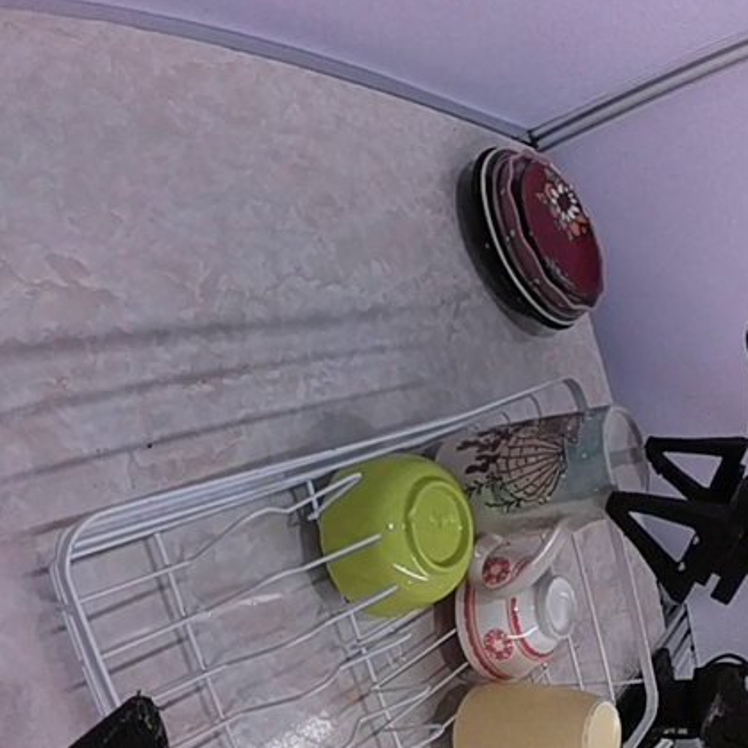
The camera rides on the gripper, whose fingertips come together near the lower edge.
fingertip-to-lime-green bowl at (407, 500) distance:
284 mm.
